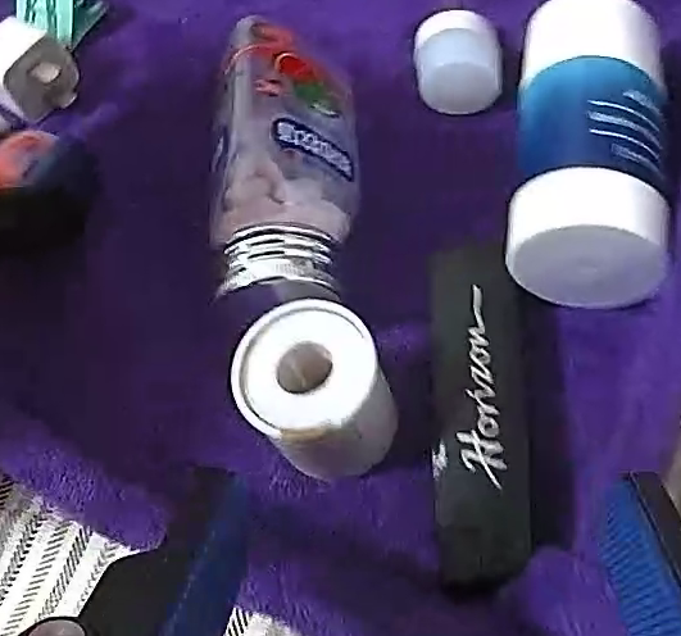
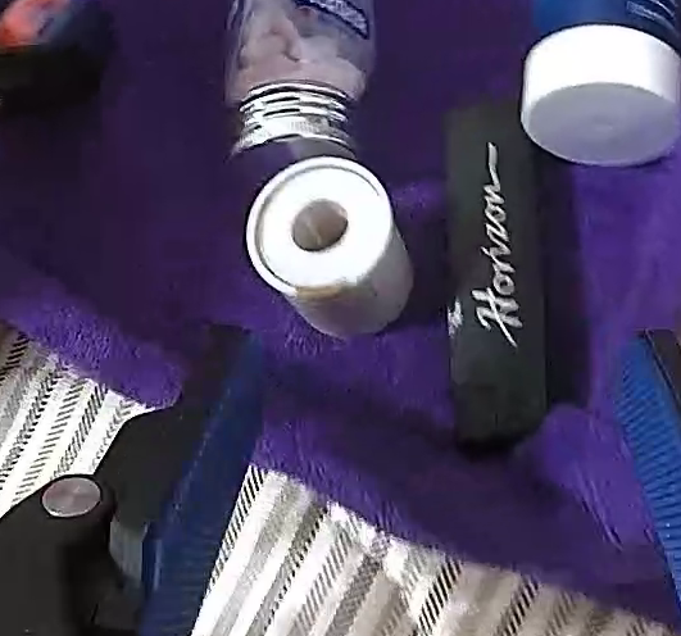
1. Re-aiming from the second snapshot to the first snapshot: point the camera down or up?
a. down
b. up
b
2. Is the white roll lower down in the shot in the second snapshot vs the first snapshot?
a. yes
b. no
b
